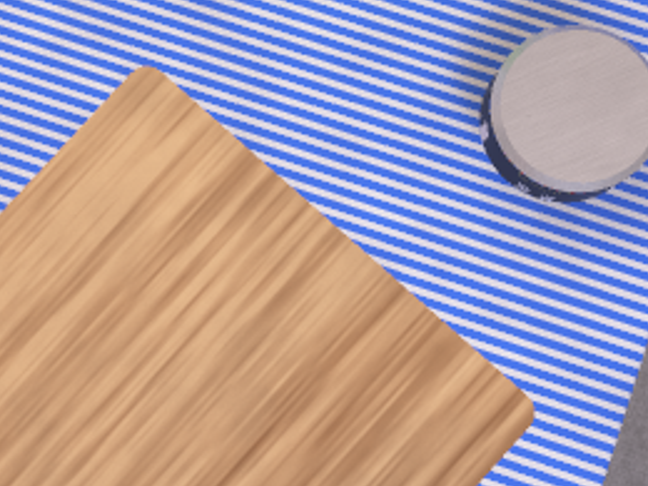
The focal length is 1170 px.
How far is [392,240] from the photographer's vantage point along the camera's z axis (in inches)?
24.35

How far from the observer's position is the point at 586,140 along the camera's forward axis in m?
0.597

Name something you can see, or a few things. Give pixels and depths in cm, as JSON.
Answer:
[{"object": "can", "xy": [571, 113], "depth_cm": 59.9}]

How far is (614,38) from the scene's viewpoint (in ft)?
1.991

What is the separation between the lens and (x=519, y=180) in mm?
609
